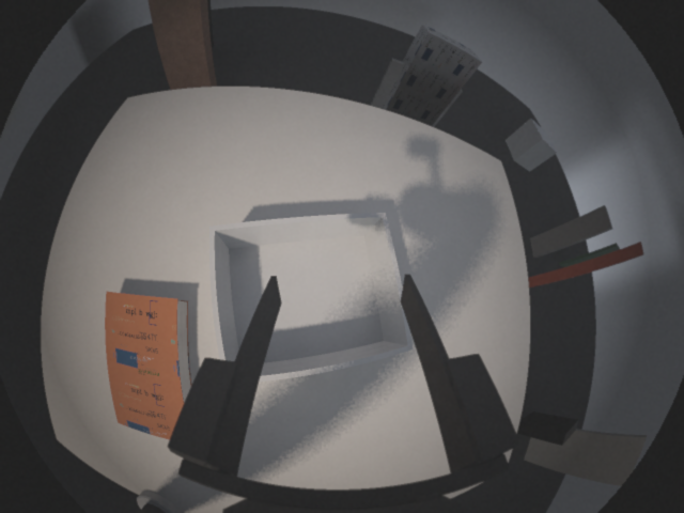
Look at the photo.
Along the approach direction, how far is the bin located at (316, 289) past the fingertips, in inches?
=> About 5.6 in along the axis.
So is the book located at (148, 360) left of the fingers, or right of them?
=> My answer: left.
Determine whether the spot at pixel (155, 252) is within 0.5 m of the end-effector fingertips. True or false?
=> True.
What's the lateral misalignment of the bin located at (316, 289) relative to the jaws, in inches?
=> My estimate is 1.2 in to the left.
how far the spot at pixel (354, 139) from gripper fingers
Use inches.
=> It measures 13.9 in.
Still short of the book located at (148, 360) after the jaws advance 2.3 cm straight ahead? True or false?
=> False.
